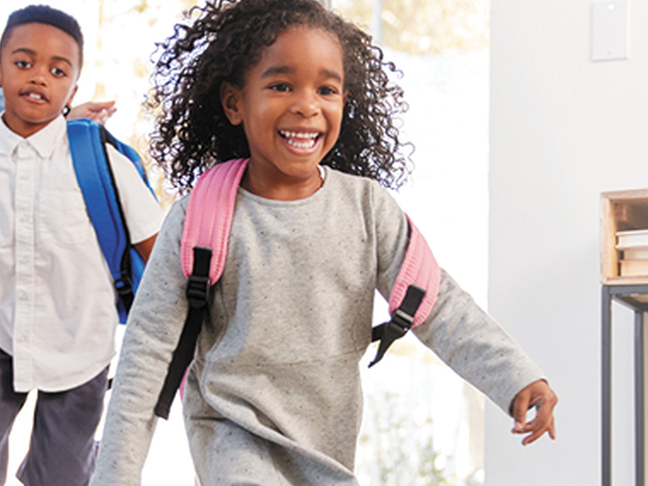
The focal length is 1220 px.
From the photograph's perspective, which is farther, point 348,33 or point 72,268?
point 72,268

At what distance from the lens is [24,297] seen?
2360mm

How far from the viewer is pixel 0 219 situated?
241 centimetres

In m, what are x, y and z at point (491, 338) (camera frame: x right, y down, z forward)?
(0.22, 0.13, 1.64)

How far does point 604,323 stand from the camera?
7.46ft

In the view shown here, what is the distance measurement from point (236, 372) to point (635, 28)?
4.64ft

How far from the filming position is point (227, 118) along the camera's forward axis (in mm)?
1847

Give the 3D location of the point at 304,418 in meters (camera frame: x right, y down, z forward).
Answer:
(-0.03, 0.23, 1.57)

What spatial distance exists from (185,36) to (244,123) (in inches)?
8.4

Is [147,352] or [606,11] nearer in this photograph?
[147,352]

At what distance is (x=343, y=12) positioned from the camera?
9.80ft

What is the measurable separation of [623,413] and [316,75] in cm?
113

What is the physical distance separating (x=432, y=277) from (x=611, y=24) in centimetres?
116

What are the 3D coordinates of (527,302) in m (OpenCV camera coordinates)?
(0.42, 0.12, 2.56)

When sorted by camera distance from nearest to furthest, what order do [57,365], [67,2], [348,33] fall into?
[348,33] → [57,365] → [67,2]

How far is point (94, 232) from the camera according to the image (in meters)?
2.42

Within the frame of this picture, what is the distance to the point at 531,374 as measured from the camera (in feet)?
5.14

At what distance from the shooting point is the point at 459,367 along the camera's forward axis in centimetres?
166

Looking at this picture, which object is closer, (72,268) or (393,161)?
(393,161)

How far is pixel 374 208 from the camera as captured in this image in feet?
5.56

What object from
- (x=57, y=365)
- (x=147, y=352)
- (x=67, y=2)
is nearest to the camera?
(x=147, y=352)

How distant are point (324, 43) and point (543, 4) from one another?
3.59 ft

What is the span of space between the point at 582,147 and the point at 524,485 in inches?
27.9
